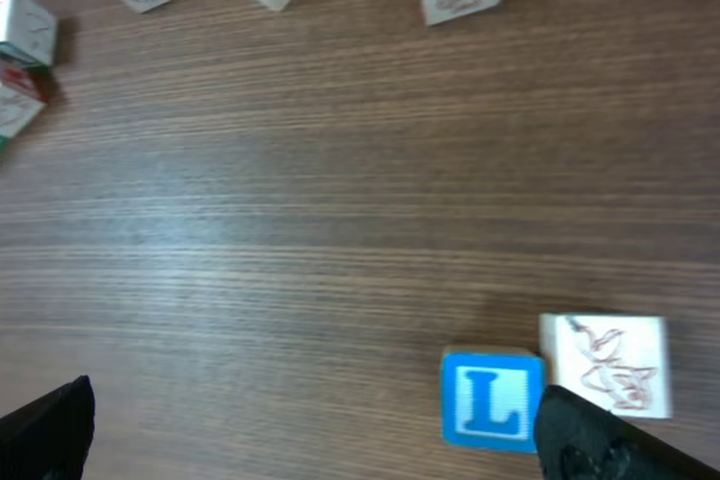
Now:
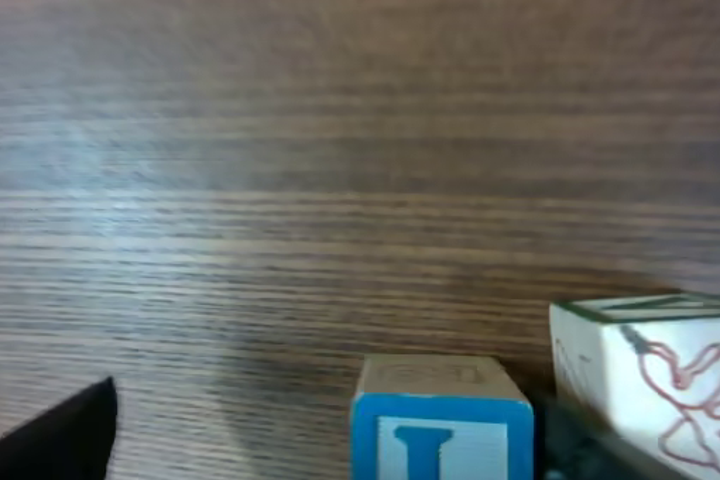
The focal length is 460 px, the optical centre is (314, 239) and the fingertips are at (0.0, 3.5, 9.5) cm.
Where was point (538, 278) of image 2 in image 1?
[541, 302]
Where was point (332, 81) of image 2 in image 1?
[415, 184]
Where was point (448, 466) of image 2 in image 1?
[494, 391]
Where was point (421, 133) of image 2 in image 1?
[468, 215]
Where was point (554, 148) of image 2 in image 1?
[549, 226]
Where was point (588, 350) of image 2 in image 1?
[551, 331]
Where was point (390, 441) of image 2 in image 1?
[462, 378]
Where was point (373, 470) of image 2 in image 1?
[455, 394]
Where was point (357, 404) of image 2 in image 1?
[445, 360]
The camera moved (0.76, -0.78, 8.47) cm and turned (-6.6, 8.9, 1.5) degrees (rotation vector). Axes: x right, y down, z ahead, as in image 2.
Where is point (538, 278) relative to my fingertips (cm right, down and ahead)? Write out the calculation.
In image 1: (541, 302)
Lens distortion: small
Without the rotation = (541, 302) rotated by (6.6, -8.9, -1.5) degrees = (457, 242)
Shift in x = 457 - 538 = -81 px
Pixels from centre = 457 - 314 = 143 px
Depth = (focal length * move right - pixels from centre * move ahead) / shift = (460 * 0.76 - 143 * 8.47) / (-81) = (349.6 - 1211.21) / (-81) = -861.61 / (-81) = 10.6 cm
Right of the camera = (x - centre x) * depth / focal length = (538 - 314) * 10.6 / 460 = 5.2 cm
Down from the camera = (y - centre y) * depth / focal length = (278 - 239) * 10.6 / 460 = 0.9 cm
Offset = (right, down, depth) - fingertips = (5.2, 0.9, 10.6) - (0.0, 3.5, 9.5) = (5.2, -2.6, 1.1) cm
Between the fingers? no
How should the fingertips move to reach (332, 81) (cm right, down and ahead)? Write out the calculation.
In image 1: (415, 184)
Lens distortion: small
Without the rotation = (415, 184) rotated by (6.6, -8.9, -1.5) degrees = (341, 129)
Shift in y = 129 - 81 = 48 px
Pixels from centre = 129 - 239 = -110 px
Depth = (focal length * move down - pixels from centre * move ahead) / shift = (460 * (-0.78) - (-110) * 8.47) / 48 = (-358.8 - (-931.7)) / 48 = 572.9 / 48 = 11.9 cm
Right of the camera = (x - centre x) * depth / focal length = (332 - 314) * 11.9 / 460 = 0.5 cm
Down from the camera = (y - centre y) * depth / focal length = (81 - 239) * 11.9 / 460 = -4.1 cm
Offset = (right, down, depth) - fingertips = (0.5, -4.1, 11.9) - (0.0, 3.5, 9.5) = (0.5, -7.6, 2.4) cm
Between the fingers? no
